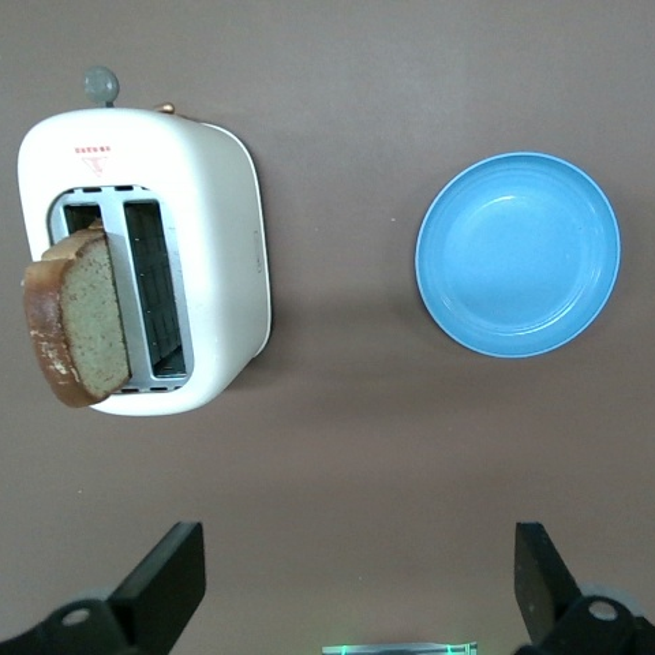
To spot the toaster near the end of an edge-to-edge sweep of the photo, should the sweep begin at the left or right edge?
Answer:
Right
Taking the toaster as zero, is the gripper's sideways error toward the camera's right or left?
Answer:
Right
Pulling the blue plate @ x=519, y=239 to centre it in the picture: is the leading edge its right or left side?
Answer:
Left
